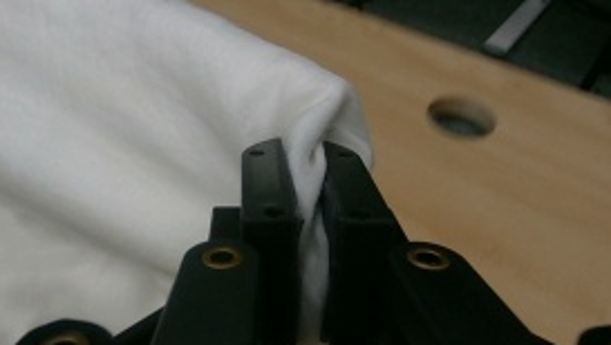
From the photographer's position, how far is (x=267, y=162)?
94mm

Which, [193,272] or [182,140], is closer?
[193,272]

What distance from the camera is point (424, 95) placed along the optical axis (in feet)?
1.31

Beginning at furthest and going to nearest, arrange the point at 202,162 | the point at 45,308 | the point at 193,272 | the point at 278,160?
the point at 45,308, the point at 202,162, the point at 278,160, the point at 193,272

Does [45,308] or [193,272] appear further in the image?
[45,308]

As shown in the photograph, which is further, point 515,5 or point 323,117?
point 515,5

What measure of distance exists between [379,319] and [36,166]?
134 mm

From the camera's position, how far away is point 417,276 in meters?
0.07

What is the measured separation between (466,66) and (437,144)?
0.11 m

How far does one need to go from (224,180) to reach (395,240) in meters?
0.07

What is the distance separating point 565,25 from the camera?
1692mm

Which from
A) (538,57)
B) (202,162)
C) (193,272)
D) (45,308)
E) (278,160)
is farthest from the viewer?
(538,57)

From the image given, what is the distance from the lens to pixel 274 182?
87mm

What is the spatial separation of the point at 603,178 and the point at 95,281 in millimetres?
330

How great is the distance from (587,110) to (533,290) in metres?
0.18

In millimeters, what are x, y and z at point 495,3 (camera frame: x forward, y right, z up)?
(1795, 668, 601)

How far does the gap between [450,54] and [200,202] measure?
35.0 centimetres

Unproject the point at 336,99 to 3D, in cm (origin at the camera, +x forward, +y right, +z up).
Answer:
(10.7, 0.7, 1.6)

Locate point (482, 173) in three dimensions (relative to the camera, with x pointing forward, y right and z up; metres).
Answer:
(0.343, 0.117, 0.000)

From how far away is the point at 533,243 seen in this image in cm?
30.6

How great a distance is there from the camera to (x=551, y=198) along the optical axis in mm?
331

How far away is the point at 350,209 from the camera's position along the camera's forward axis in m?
0.08

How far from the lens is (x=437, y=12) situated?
1.74 m
